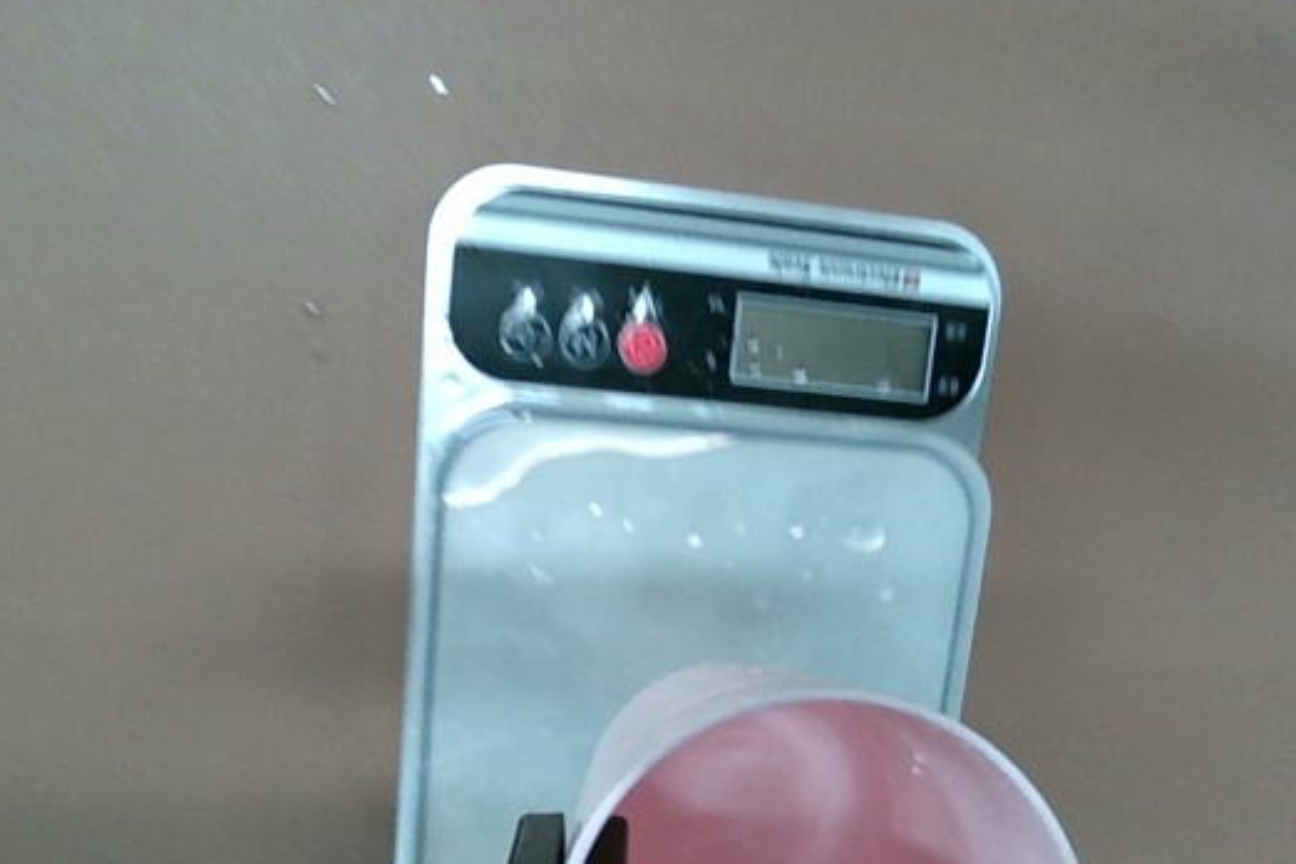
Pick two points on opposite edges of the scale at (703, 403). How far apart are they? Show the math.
Actual span ≈ 14.7 cm
Edges: (415, 539), (978, 569)
Span in pixels = √((978 - 415)² + (569 - 539)²) = 564 px
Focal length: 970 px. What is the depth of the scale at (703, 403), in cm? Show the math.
Depth = focal length × actual span / span in pixels = 970 × 14.7 / 564 = 25.3 cm
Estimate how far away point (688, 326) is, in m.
0.239
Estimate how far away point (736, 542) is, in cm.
24.3
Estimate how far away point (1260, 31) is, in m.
0.268
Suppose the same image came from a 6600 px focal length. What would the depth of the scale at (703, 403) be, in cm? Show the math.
Depth = focal length × actual span / span in pixels = 6600 × 14.7 / 564 = 172.0 cm
